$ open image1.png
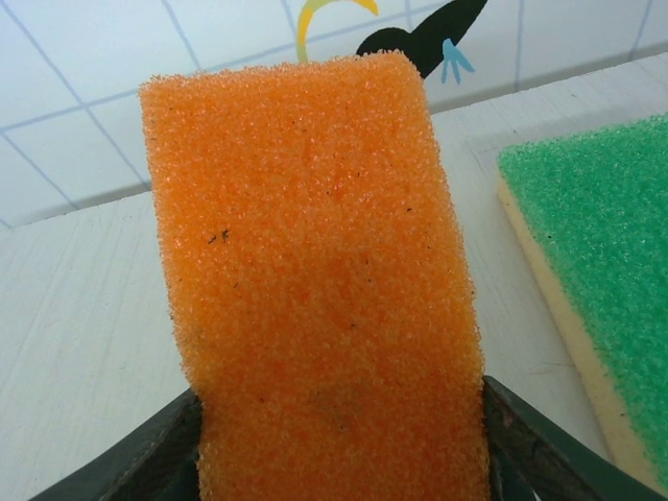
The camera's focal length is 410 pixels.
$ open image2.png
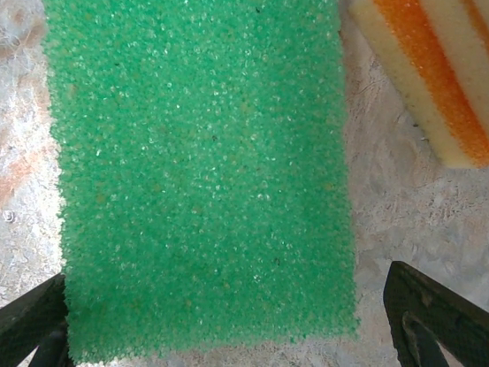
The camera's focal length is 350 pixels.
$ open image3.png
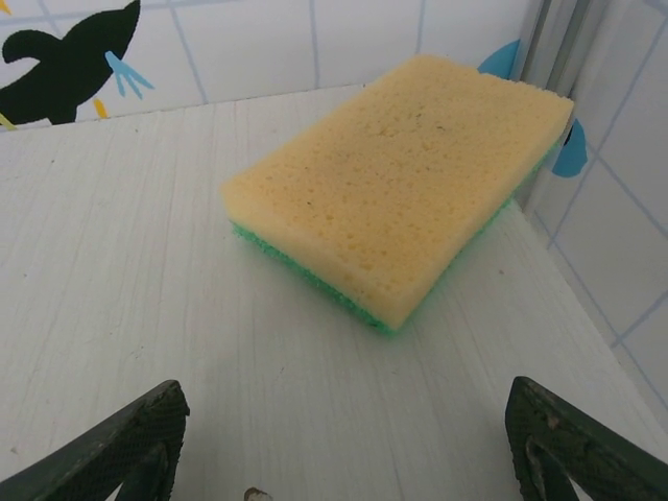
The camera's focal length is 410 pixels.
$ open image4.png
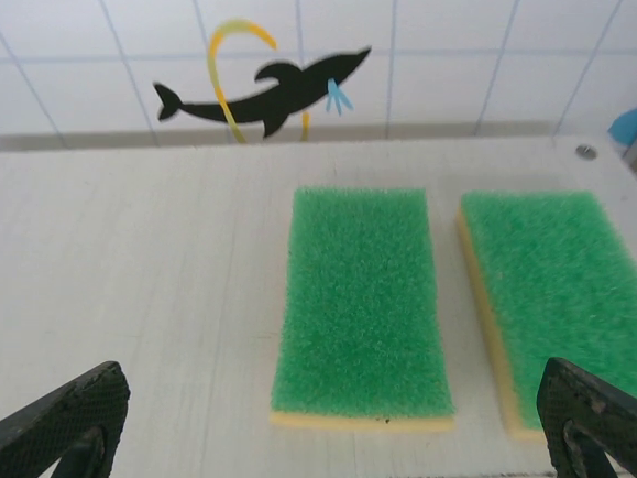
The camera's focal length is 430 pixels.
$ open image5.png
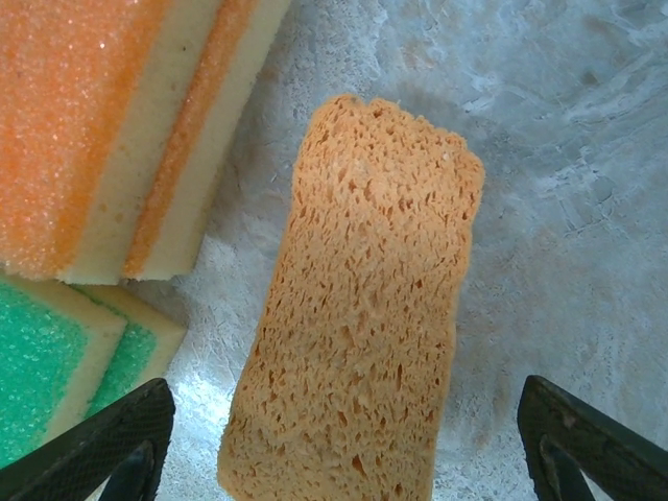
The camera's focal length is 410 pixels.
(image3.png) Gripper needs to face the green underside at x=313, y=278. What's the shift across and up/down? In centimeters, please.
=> left: 1.0, then up: 1.1
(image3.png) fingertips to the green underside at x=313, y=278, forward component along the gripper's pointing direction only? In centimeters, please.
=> 3.6
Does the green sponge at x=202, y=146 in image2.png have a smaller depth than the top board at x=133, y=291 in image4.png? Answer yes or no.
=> Yes
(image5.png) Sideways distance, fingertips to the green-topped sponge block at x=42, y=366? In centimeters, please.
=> left: 7.6
